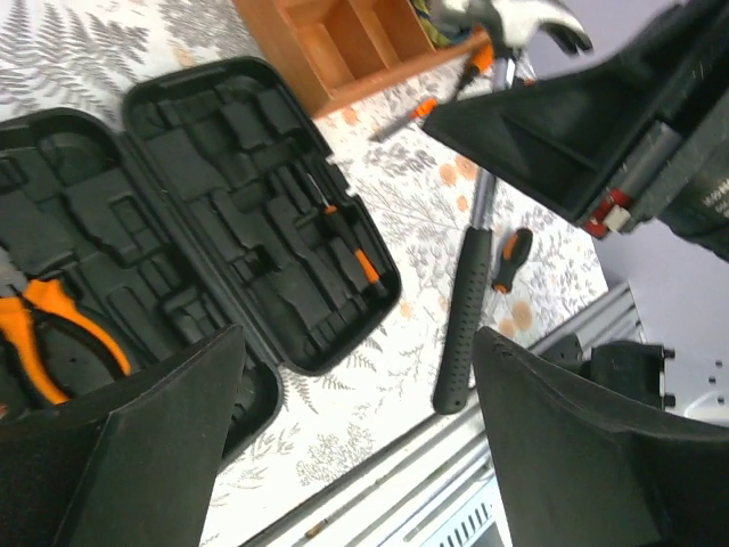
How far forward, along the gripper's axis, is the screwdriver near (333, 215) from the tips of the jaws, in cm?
21.4 cm
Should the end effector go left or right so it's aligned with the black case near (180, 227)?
left
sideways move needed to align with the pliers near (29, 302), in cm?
19.6 cm left
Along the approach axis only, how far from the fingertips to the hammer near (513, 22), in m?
0.125 m
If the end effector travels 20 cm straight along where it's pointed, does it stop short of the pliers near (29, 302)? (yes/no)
no
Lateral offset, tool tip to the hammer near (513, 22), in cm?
6.7 cm right
